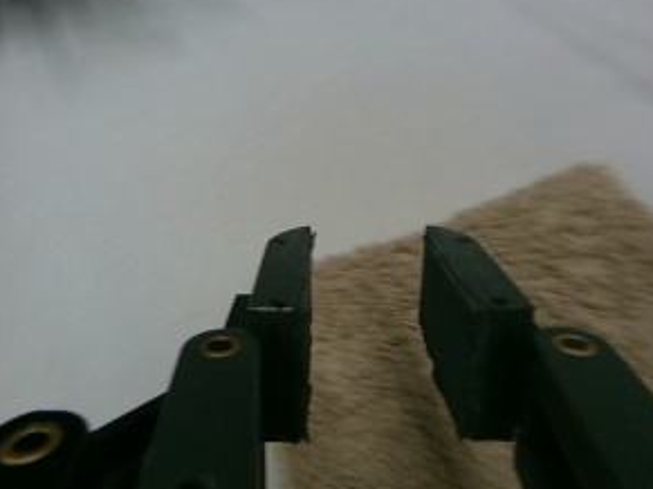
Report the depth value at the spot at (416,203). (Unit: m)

0.184 m

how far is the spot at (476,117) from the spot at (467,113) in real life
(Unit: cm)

0.5 cm

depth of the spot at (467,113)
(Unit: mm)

208 mm

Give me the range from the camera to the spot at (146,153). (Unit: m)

0.218 m

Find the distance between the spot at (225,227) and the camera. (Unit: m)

0.188 m

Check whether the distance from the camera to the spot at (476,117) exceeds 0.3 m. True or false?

false

